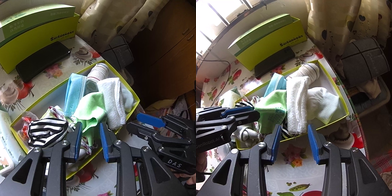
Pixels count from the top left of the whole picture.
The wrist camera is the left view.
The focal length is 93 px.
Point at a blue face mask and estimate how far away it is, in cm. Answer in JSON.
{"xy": [74, 91], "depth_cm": 17.1}
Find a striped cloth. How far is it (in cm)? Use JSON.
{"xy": [47, 129], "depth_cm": 12.7}
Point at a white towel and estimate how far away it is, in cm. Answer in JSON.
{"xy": [113, 99], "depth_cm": 17.6}
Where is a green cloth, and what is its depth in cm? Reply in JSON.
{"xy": [91, 108], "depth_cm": 15.9}
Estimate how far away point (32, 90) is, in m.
0.194
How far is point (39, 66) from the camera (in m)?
0.207
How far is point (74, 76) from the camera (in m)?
0.174
